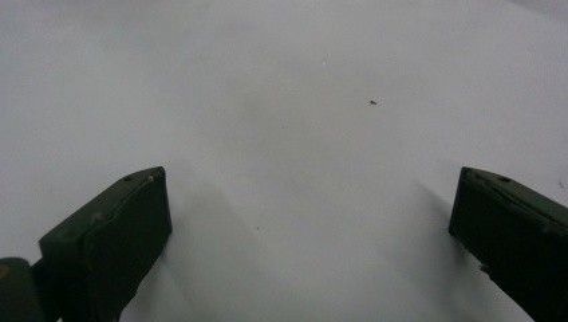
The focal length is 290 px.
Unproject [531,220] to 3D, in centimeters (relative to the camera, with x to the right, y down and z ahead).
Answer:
(5.2, 1.3, 6.1)

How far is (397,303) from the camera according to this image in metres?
0.086

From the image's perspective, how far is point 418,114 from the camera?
117 millimetres

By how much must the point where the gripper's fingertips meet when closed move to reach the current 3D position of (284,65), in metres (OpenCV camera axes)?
(-0.008, -0.049, 0.016)

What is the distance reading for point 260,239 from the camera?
0.312ft

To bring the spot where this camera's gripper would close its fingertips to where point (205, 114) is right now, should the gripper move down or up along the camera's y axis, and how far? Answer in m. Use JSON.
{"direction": "up", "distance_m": 0.025}

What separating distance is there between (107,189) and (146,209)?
0.033ft

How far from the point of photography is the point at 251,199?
101 mm

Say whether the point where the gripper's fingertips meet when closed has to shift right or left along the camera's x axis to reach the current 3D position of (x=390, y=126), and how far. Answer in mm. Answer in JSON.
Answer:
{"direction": "right", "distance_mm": 33}

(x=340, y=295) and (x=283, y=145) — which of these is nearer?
(x=340, y=295)

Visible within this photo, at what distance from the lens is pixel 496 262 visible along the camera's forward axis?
70 mm

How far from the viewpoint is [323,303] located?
0.087 meters

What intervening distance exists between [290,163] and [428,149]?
2.07 inches

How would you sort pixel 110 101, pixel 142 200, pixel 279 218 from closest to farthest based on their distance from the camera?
1. pixel 142 200
2. pixel 279 218
3. pixel 110 101

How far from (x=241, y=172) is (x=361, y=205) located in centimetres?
4.4

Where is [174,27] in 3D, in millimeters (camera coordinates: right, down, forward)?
(-52, -64, 140)

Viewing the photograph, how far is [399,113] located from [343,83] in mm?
26

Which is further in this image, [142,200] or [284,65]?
[284,65]

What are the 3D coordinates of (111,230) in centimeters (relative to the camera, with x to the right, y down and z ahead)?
(-3.6, 1.5, 6.1)

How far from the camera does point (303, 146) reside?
0.110 meters

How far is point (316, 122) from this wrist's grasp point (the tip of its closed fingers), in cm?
2.2

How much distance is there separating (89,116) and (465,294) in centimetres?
14.9

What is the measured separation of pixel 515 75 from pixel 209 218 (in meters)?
0.140

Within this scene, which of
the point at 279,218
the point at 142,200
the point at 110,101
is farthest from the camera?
the point at 110,101

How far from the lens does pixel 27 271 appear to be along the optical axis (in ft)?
0.169

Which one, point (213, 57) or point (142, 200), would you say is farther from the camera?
point (213, 57)

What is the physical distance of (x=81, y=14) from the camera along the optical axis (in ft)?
0.475
